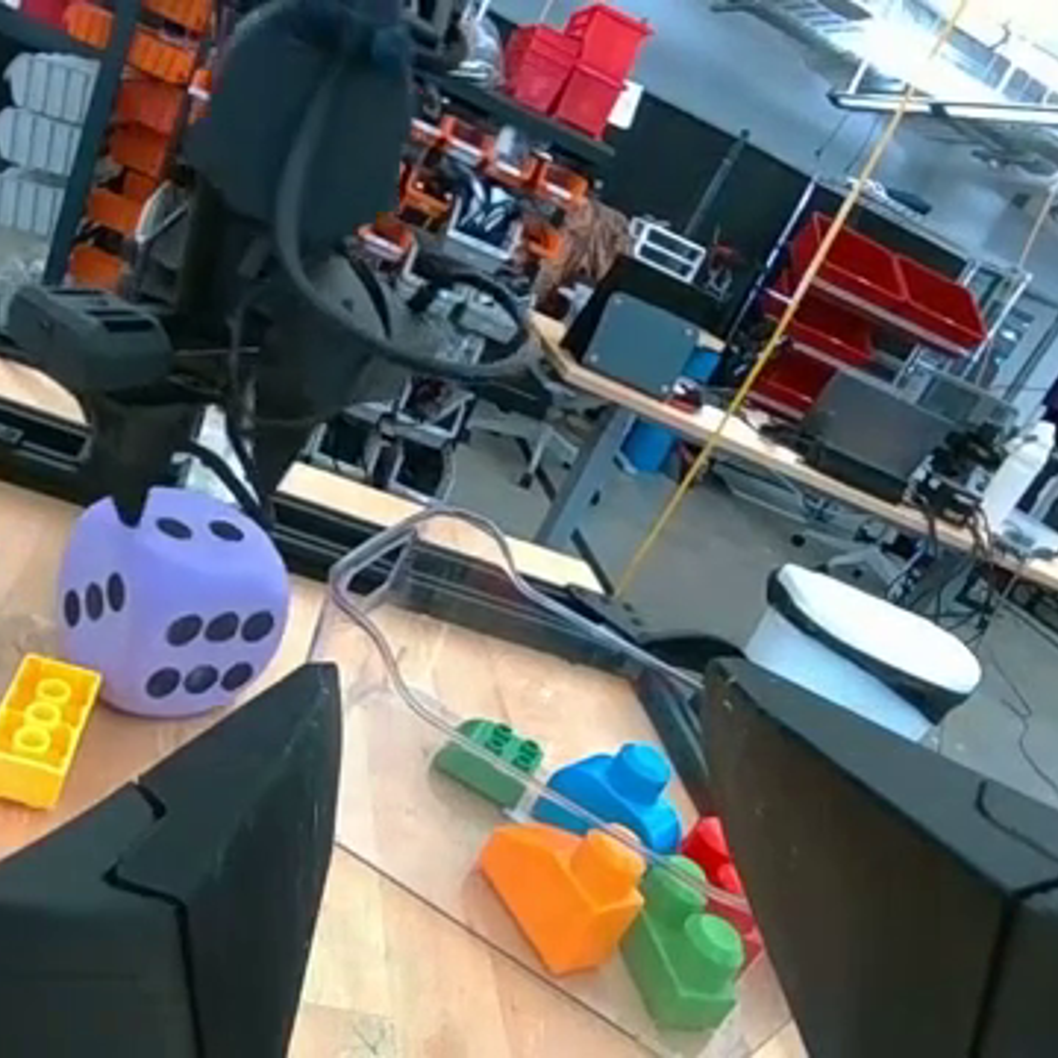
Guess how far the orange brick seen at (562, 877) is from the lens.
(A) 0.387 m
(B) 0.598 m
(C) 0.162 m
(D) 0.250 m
(A)
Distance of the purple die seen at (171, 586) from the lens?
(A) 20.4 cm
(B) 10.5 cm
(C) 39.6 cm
(C)
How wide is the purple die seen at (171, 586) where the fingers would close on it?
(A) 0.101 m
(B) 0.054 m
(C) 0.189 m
(A)
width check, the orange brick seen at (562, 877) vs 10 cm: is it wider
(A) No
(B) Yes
(A)
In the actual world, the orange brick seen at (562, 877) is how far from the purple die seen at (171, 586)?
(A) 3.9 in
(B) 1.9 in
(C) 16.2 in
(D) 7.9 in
(D)
